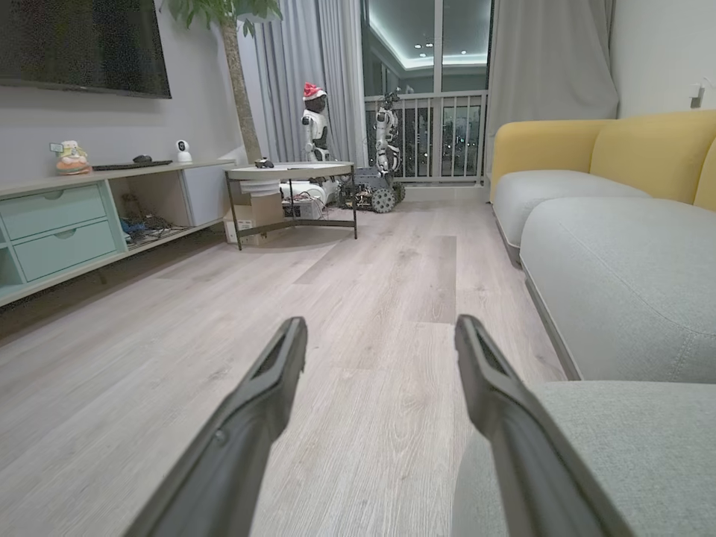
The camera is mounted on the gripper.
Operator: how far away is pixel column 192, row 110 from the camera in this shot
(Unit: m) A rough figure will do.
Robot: 2.5
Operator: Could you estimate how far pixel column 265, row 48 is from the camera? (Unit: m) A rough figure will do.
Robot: 3.3
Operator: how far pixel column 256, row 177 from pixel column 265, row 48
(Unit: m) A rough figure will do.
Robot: 1.8
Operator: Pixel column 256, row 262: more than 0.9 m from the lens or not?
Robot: yes
